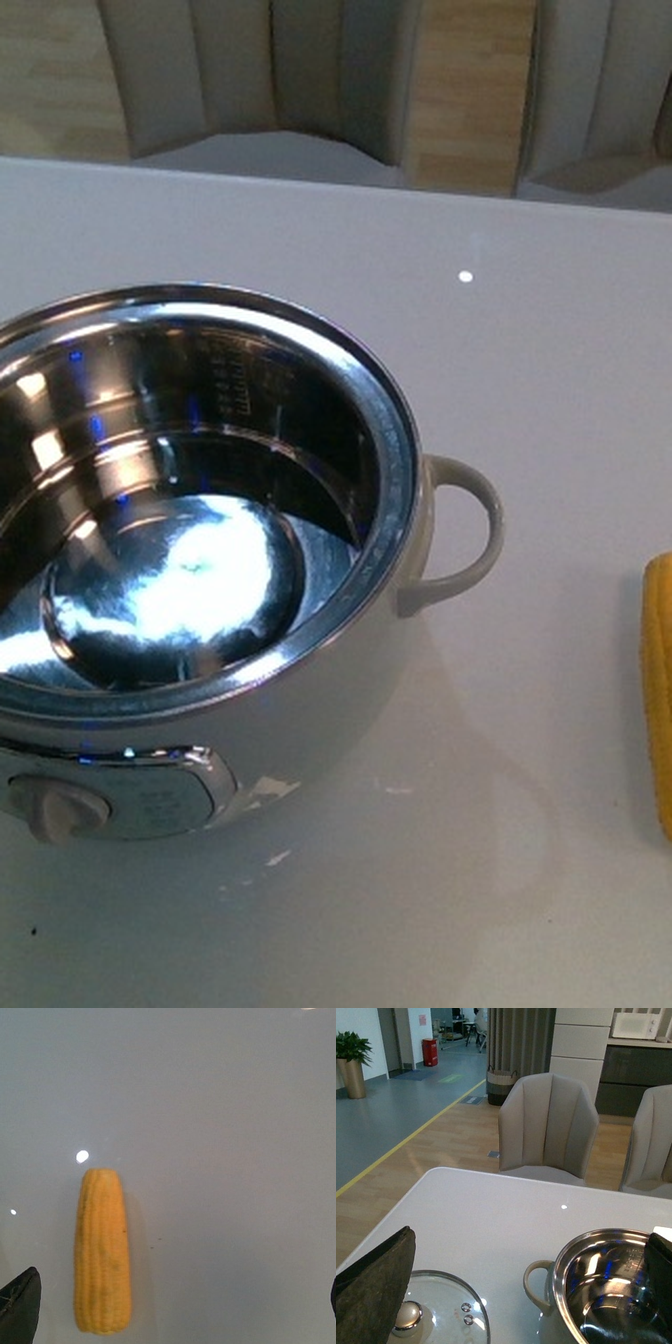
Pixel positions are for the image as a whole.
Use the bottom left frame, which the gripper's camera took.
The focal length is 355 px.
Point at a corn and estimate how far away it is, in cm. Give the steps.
Location: (103, 1251)
Opposite edges: (102, 1169), (102, 1334)
Size in pixels = 1334 - 1169 = 165 px
Actual size ≈ 15.0 cm
Distance from the camera = focal length · actual size / size in pixels = 355 · 15.0 / 165 = 32.3 cm
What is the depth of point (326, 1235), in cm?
33.4
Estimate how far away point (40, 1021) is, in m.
0.515
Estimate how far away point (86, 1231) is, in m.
0.314
